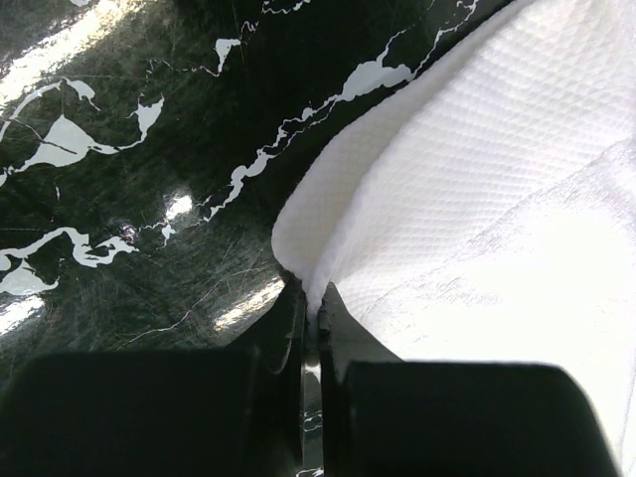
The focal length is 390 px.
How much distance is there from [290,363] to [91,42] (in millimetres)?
114

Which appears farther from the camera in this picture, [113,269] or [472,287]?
[472,287]

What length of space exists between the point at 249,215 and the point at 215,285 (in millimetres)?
38

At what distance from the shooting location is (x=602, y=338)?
0.233 m

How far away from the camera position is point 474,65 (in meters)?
0.134

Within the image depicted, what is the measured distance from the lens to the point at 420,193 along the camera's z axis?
0.150m

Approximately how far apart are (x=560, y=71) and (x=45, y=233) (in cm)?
20.3

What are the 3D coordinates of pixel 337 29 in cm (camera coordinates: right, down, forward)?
(0.6, -7.2, 13.0)

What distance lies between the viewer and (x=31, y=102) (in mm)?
121

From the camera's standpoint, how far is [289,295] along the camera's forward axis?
12.2cm

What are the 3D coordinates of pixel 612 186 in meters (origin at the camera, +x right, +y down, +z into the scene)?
(0.136, -0.026, 0.178)

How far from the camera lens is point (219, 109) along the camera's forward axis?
13.5 centimetres

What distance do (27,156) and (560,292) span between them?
24.8 cm

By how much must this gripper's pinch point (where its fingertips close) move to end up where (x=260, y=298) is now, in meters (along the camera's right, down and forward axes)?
(-0.026, 0.007, 0.033)

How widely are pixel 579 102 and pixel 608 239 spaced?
8.2cm

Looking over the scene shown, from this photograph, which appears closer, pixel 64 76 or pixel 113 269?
pixel 64 76

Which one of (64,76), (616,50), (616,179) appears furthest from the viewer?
(616,179)

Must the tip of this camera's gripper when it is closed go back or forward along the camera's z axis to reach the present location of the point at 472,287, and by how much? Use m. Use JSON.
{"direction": "forward", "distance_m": 0.041}

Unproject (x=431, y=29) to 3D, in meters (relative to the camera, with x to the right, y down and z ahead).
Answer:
(0.040, -0.076, 0.137)

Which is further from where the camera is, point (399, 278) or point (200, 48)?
point (399, 278)

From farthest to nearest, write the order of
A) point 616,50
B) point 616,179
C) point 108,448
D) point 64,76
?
1. point 616,179
2. point 616,50
3. point 64,76
4. point 108,448

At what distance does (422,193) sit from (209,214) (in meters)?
0.085

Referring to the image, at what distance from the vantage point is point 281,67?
0.436ft

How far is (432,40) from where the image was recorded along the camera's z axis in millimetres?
139

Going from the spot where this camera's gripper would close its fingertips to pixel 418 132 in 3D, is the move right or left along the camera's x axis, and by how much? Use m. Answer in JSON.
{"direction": "right", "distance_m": 0.037}

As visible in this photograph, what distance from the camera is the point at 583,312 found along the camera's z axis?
0.219 meters

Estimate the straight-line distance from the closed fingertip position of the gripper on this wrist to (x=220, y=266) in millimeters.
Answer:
46
